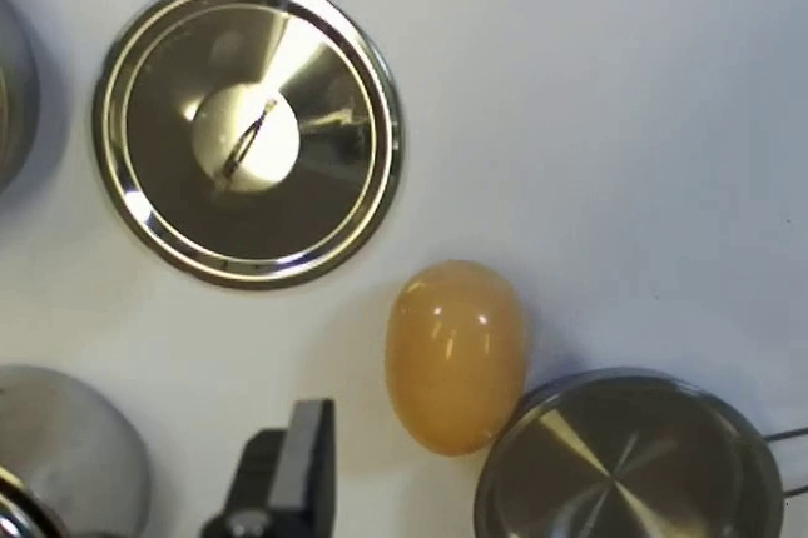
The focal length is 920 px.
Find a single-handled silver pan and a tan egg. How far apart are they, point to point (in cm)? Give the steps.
Single-handled silver pan: at (628, 506), depth: about 30.0 cm
Tan egg: at (455, 357), depth: about 27.0 cm
Offset across the image: about 7.6 cm
Depth offset = 30.0 - 27.0 = 3.0 cm
Total distance = sqrt(offset across the image^2 + depth offset^2) = sqrt(7.6^2 + 3.0^2) = 8.2 cm
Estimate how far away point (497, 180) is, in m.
0.291
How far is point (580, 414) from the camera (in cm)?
29.5
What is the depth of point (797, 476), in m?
0.315
